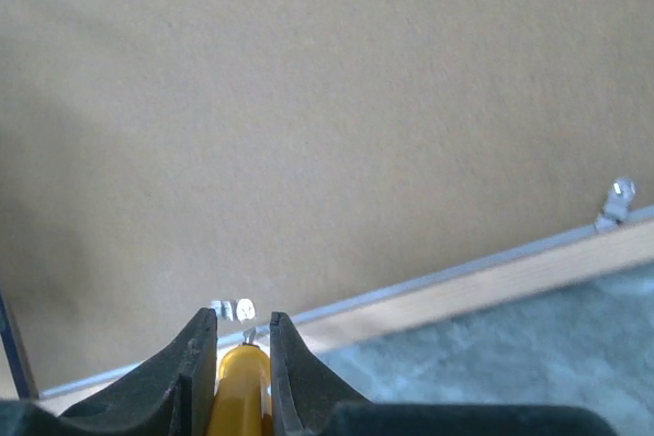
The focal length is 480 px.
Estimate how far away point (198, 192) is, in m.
0.242
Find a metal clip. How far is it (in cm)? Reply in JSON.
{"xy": [615, 213], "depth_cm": 18.7}
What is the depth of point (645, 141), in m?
0.184
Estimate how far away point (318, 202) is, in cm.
22.3
